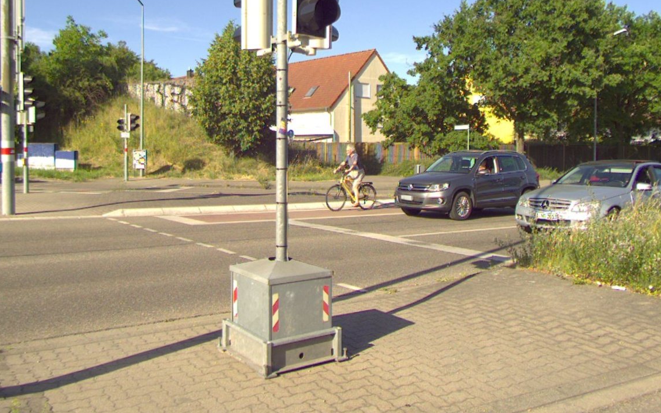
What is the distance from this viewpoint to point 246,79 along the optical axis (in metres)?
27.0

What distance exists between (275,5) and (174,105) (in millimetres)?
30292

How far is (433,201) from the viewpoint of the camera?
553 inches

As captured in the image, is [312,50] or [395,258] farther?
[395,258]

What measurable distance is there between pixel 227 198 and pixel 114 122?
17917 millimetres

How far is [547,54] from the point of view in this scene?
1186 inches

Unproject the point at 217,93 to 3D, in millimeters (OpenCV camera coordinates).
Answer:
(-5809, -5569, 28739)

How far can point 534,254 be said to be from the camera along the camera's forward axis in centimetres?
753

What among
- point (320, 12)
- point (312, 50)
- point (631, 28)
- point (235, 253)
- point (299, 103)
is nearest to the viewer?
point (320, 12)

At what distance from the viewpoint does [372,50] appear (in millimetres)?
55890

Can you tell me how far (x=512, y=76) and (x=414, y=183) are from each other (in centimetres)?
2068

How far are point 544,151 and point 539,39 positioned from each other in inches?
438

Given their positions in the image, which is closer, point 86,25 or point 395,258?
point 395,258

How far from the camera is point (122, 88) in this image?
3506 centimetres

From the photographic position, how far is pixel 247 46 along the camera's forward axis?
4232 millimetres

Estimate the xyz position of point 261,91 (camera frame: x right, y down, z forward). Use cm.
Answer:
(-346, -549, 2798)

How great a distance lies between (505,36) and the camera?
103 ft

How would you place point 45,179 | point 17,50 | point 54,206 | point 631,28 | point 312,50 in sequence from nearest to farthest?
point 312,50, point 17,50, point 54,206, point 45,179, point 631,28

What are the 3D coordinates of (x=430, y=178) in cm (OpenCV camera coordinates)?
(237, -68, 1412)

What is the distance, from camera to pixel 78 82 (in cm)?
3293

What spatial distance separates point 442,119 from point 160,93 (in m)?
18.2

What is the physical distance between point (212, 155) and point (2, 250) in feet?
71.0

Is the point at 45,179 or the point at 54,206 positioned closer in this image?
the point at 54,206
